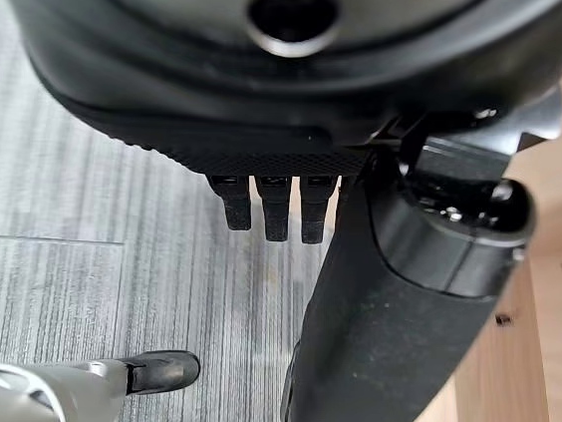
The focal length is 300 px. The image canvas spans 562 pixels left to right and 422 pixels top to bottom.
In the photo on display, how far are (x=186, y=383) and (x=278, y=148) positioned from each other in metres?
0.54

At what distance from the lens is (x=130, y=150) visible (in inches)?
22.46

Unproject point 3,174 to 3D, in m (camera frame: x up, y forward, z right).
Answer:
(0.059, 0.522, -0.453)

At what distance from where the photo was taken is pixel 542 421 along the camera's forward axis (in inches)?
18.88

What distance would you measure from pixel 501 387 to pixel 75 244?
757mm

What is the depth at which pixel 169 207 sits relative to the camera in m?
0.56

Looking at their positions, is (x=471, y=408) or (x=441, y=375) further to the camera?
(x=471, y=408)

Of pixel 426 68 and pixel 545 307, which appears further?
pixel 545 307

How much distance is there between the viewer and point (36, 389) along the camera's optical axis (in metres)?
0.23

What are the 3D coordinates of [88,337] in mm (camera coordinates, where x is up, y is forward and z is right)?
(-203, 490, -307)

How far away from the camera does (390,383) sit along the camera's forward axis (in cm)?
6.2

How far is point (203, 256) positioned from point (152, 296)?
10.5cm

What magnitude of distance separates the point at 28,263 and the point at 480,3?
0.64 metres

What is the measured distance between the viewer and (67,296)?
49.9cm

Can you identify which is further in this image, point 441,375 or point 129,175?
point 129,175

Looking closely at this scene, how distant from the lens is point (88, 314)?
1.634 ft

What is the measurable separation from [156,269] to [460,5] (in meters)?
0.56

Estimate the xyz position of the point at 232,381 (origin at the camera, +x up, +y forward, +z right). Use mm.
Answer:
(-295, 512, -83)

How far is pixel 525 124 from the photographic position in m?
0.05

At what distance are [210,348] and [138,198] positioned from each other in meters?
0.29

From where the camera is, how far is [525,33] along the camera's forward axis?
40 mm
